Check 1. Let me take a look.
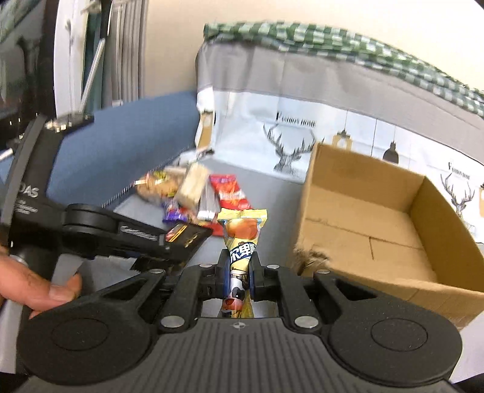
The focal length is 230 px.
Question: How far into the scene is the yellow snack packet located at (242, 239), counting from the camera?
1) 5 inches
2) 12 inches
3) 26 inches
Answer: 1

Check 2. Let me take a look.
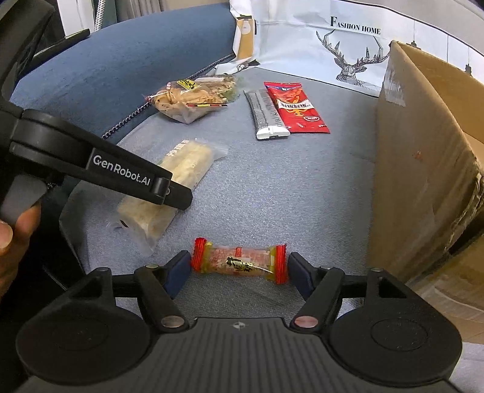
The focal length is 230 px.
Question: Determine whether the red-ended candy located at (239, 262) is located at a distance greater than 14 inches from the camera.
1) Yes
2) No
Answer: 2

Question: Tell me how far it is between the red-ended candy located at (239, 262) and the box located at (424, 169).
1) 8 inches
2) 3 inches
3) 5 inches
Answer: 3

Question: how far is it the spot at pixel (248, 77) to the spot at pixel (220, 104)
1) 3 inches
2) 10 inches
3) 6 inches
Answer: 3

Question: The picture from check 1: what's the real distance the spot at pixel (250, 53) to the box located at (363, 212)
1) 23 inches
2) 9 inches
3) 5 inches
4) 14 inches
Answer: 1

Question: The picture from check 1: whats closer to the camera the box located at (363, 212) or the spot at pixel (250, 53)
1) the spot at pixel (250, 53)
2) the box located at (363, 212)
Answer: 2

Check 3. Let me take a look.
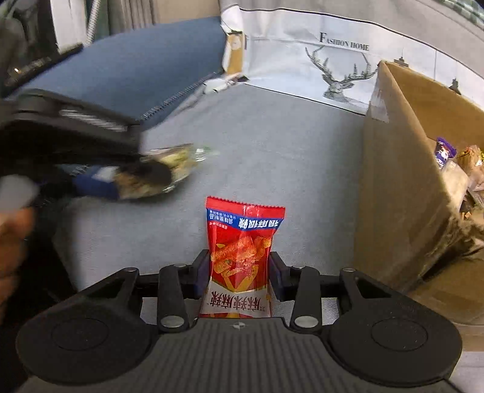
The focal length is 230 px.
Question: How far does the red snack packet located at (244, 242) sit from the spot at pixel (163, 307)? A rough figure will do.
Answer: 3 inches

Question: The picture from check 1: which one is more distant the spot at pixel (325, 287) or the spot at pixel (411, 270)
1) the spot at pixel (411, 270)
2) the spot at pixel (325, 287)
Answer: 1

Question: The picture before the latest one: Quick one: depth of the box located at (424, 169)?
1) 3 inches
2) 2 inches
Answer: 1

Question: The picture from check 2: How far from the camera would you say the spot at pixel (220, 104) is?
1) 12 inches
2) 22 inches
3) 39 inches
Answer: 1

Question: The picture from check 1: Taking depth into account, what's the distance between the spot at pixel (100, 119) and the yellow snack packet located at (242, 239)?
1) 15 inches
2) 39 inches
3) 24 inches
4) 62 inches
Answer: 1

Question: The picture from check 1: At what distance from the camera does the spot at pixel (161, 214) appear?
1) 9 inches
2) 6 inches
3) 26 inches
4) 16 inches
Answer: 4

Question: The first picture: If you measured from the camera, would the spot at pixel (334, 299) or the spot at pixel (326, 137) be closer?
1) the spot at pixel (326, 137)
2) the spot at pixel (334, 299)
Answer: 2

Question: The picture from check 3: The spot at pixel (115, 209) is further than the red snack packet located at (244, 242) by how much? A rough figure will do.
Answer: 4 inches

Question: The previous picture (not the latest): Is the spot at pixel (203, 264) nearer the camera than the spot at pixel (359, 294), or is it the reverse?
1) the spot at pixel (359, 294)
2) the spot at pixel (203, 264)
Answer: 1

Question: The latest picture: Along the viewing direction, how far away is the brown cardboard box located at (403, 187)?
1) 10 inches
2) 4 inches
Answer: 2

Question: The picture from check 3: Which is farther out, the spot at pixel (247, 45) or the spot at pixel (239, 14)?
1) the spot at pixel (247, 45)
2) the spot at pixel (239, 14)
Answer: 1

